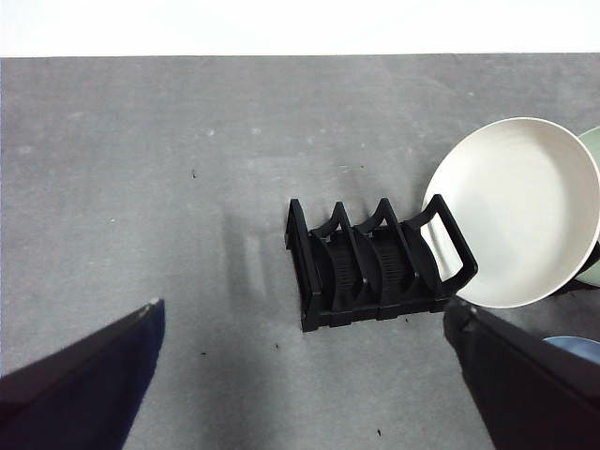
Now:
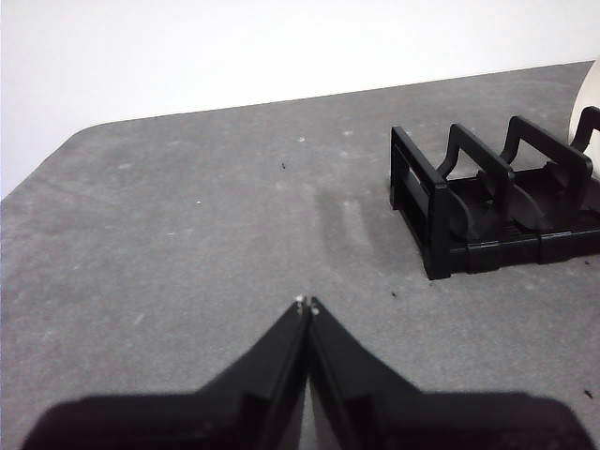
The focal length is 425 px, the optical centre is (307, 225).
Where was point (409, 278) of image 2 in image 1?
[289, 330]
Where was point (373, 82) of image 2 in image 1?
[285, 49]
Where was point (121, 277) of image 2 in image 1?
[52, 317]
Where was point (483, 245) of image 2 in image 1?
[342, 311]
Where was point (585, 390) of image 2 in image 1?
[378, 430]
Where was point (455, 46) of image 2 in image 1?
[366, 25]
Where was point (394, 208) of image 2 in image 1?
[287, 248]
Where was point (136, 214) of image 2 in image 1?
[51, 231]
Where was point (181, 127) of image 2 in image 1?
[79, 84]
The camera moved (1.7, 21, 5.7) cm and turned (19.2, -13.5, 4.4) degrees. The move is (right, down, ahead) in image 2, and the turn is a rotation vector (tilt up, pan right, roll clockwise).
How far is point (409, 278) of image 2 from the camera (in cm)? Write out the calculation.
Match in image 1: (289, 330)
Lens distortion: small
With the camera's turn undone = (289, 330) rotated by (-19.2, 13.5, -4.4) degrees = (412, 504)
Disparity in y = 504 - 278 = 226 px
Pixels from centre = 504 - 225 = 279 px
Depth = (focal length * move down - pixels from centre * move ahead) / disparity = (425 * 21 - 279 * 5.7) / 226 = (8925 - 1590.3) / 226 = 7334.7 / 226 = 32.5 cm
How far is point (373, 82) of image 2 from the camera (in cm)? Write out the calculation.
Match in image 1: (285, 49)
Lens distortion: small
With the camera's turn undone = (285, 49) rotated by (-19.2, 13.5, -4.4) degrees = (377, 198)
Disparity in y = 198 - 82 = 116 px
Pixels from centre = 198 - 225 = -27 px
Depth = (focal length * move down - pixels from centre * move ahead) / disparity = (425 * 21 - (-27) * 5.7) / 116 = (8925 - (-153.9)) / 116 = 9078.9 / 116 = 78.3 cm
